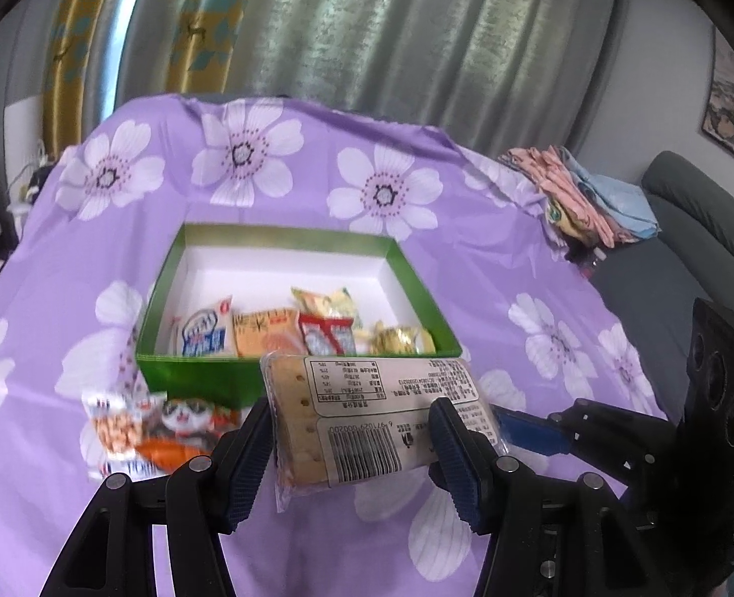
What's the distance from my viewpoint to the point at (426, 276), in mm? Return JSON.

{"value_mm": 477}

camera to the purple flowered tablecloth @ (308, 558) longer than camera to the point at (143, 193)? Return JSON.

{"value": false}

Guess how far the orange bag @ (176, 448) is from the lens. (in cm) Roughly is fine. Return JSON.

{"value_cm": 14}

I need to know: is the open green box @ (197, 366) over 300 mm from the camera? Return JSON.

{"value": false}

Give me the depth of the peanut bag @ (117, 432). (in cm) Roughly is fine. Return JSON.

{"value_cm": 14}

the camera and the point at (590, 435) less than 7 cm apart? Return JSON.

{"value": false}

